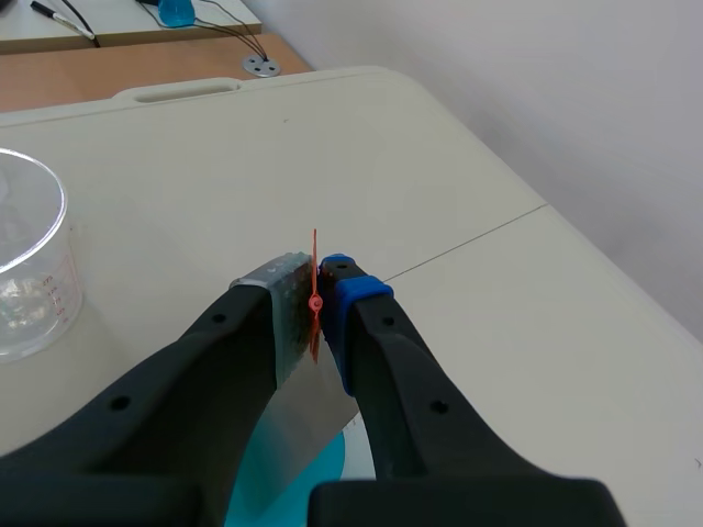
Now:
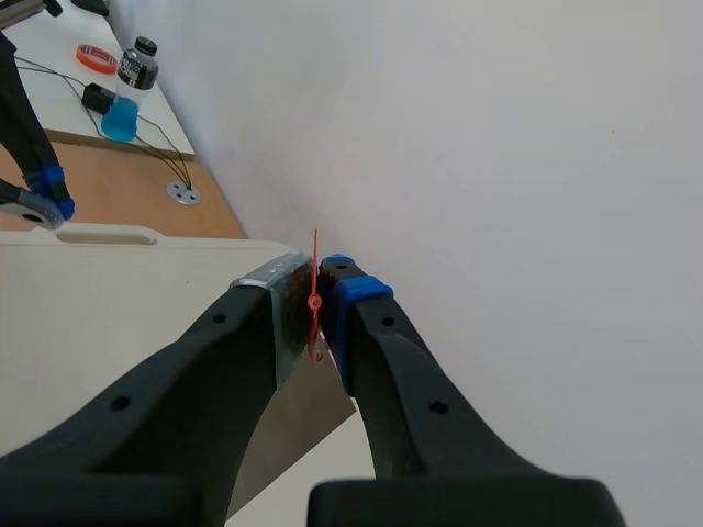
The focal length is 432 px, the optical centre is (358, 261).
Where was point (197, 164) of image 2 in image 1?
[267, 33]
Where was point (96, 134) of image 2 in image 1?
[157, 27]
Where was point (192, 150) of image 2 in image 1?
[258, 20]
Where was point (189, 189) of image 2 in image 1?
[266, 60]
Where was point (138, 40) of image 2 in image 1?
out of view
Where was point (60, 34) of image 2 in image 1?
out of view
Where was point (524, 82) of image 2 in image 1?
out of view
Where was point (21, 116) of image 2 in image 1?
out of view
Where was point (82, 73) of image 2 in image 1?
out of view
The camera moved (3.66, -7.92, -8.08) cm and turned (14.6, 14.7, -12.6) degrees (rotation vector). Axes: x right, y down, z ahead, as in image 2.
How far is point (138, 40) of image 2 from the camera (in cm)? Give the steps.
Same point in image 1: out of view, so can't triangulate
Depth ≈ 81.7 cm
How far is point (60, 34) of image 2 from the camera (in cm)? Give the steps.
Same point in image 1: out of view, so can't triangulate
Depth ≈ 106.0 cm
